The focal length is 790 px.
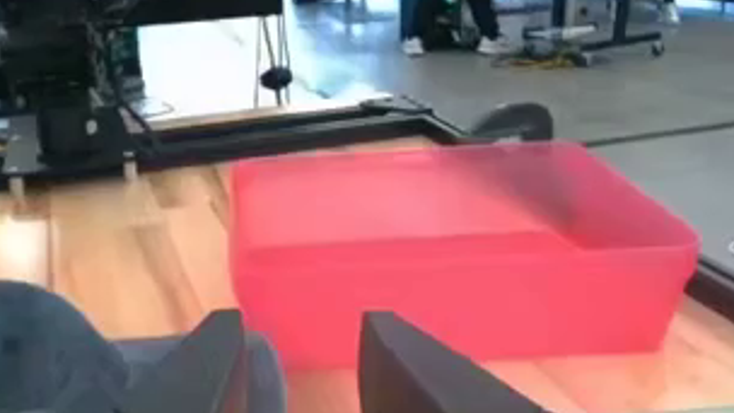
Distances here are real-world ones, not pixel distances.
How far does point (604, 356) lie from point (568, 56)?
13.999 feet

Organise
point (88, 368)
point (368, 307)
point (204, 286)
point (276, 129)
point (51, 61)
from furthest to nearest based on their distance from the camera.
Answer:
point (276, 129) → point (51, 61) → point (204, 286) → point (368, 307) → point (88, 368)

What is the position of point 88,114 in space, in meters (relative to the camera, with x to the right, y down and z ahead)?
(-0.263, -0.087, 0.708)

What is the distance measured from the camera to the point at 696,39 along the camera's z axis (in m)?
4.981

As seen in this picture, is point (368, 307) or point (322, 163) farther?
point (322, 163)

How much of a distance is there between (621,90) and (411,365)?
4.081 meters

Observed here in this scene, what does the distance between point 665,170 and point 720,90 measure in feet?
3.646

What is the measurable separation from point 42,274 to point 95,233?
0.075 meters

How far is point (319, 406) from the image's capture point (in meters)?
0.413

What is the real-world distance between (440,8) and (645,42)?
1.282 meters

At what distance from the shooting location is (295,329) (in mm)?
427

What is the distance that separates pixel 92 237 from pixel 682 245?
410mm

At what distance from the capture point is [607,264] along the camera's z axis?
0.437 m

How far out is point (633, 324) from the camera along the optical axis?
45.9cm

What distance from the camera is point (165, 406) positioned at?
72 millimetres

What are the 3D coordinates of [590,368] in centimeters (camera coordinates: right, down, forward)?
(11.9, 8.8, 45.3)

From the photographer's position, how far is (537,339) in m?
0.454

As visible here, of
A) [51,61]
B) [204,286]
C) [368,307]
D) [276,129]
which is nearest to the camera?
[368,307]

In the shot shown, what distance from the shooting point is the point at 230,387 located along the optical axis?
0.262 ft

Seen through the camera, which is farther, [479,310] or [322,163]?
[322,163]

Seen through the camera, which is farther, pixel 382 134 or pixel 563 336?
pixel 382 134

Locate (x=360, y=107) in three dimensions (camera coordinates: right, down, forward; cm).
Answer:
(-1.1, -11.1, 88.9)

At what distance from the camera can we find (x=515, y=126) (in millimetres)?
747
